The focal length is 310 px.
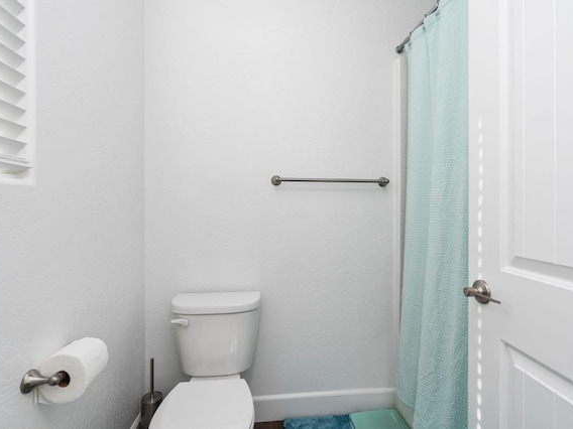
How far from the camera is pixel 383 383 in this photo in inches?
65.4

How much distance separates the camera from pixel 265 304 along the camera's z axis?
5.24 feet

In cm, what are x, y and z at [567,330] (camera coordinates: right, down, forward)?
(57, 24, 62)

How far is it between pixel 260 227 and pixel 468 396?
106 cm

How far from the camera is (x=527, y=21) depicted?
2.40 ft

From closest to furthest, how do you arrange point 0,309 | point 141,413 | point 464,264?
point 0,309 → point 464,264 → point 141,413

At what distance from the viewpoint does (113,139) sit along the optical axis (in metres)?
1.21

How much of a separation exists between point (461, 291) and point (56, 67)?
141 centimetres

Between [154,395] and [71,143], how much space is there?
115cm

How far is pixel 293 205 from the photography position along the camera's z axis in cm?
160

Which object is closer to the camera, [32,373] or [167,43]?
[32,373]

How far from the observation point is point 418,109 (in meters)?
1.38

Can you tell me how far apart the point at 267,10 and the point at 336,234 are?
3.87ft

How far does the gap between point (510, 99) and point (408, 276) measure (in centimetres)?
86

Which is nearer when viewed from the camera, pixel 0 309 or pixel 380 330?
pixel 0 309

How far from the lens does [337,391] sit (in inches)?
64.4

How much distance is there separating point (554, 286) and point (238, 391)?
1073 mm

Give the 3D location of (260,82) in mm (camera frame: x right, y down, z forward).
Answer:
(-128, -665, 1572)

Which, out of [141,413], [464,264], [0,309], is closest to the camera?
[0,309]

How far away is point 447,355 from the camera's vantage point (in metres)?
1.11

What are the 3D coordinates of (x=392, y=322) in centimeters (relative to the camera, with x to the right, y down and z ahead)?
(57, 57, 165)

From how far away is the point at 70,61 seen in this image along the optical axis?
933 millimetres

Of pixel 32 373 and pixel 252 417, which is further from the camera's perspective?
pixel 252 417
